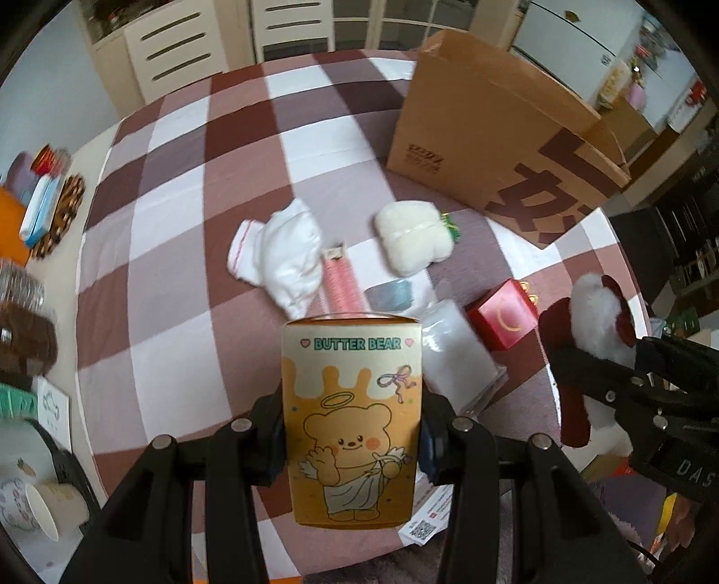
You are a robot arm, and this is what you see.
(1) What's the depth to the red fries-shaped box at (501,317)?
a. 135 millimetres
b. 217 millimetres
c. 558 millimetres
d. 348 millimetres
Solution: b
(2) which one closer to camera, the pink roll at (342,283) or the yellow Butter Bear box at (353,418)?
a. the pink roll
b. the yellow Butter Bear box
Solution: b
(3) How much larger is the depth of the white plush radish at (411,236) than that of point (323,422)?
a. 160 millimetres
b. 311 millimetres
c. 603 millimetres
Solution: a
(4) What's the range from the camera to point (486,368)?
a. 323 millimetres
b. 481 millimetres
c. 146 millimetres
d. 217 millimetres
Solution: d
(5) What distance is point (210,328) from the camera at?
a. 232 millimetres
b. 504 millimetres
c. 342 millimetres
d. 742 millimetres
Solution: a
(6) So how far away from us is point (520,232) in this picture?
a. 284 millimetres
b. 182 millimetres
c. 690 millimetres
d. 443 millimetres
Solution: a
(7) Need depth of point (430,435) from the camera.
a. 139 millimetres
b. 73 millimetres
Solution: b
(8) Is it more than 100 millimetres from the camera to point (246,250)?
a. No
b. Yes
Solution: b
